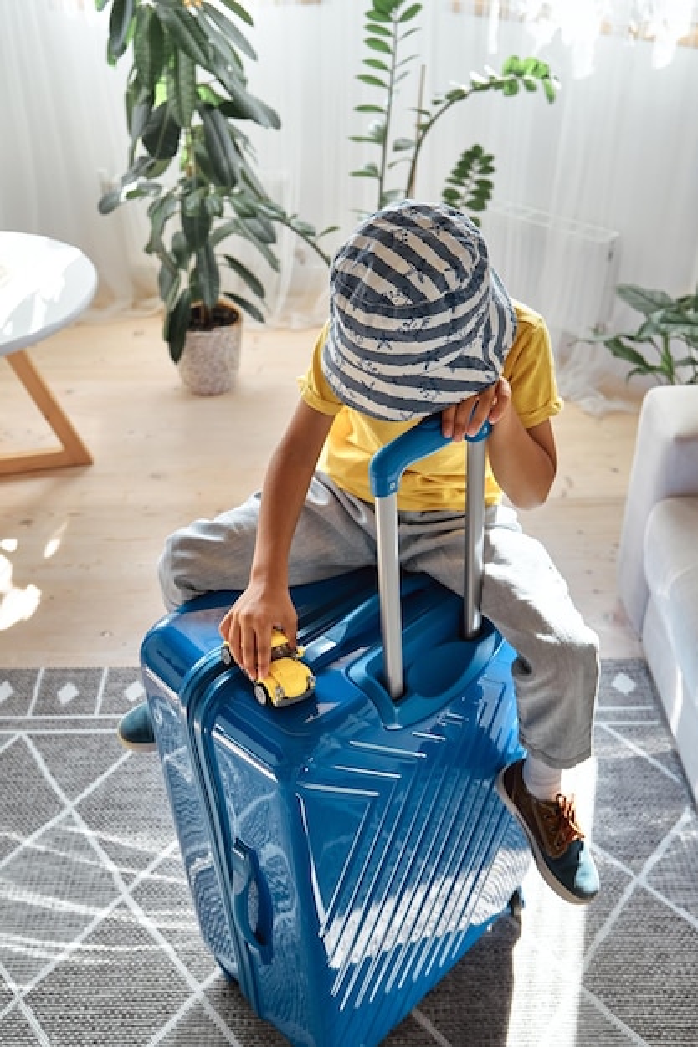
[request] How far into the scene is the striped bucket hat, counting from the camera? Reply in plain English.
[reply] I'd estimate 5.9 feet.
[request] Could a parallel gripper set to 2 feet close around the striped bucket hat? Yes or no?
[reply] Yes.
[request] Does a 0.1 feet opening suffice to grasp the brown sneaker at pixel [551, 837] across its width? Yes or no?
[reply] No.
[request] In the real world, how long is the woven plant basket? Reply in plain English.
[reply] Probably 0.7 feet.
